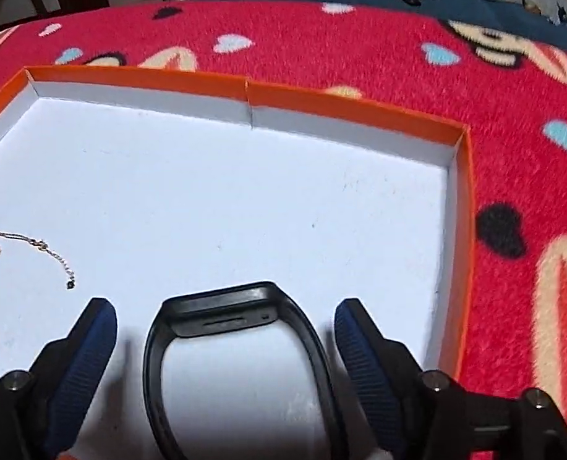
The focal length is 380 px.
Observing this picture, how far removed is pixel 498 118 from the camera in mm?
209

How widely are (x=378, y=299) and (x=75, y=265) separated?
13.8cm

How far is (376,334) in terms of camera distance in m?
0.101

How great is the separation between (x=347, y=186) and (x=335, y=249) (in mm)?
35

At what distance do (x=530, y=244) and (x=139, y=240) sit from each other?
0.192 m

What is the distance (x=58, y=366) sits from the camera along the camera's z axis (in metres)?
0.075

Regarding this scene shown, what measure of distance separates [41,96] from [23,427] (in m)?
0.266

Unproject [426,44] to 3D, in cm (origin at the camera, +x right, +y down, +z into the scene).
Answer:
(11.7, -14.2, 25.9)

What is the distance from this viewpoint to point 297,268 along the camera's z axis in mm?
159

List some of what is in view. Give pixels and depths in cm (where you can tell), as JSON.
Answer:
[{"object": "band", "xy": [247, 397]}, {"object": "tray", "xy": [352, 107], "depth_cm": 17.8}]

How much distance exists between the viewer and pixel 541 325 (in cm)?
14.0

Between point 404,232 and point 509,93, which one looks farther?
point 509,93

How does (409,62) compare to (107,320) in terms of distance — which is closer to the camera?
(107,320)

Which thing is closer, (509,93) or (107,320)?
(107,320)

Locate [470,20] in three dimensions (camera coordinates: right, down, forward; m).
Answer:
(0.626, -0.649, 0.974)

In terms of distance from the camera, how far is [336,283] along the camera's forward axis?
0.508ft

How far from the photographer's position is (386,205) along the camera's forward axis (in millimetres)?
175

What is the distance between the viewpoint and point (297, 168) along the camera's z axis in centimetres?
18.9
